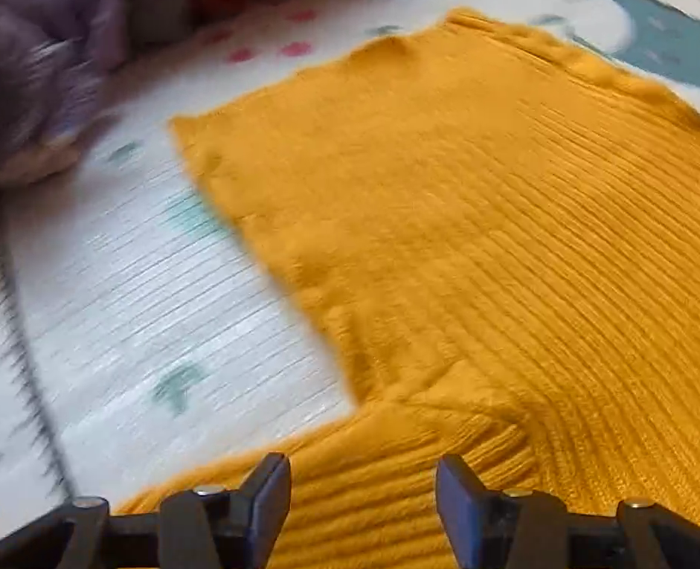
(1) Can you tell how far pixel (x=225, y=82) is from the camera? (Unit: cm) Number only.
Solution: 36.9
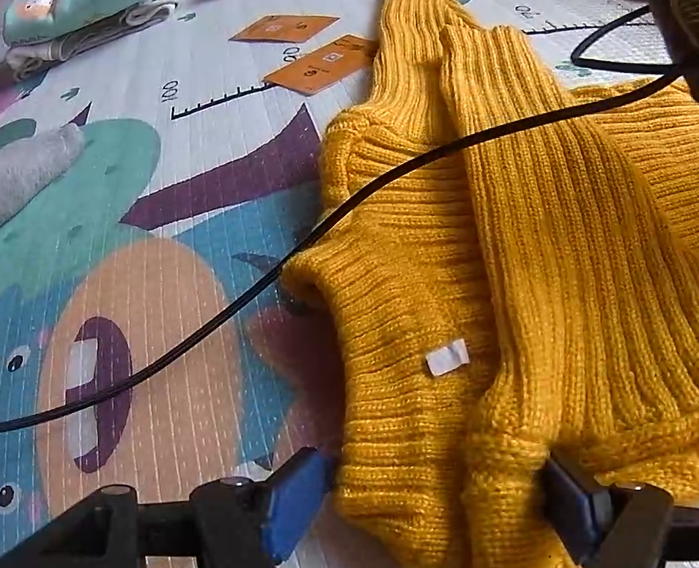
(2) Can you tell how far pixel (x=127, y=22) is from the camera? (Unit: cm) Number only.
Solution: 52.4
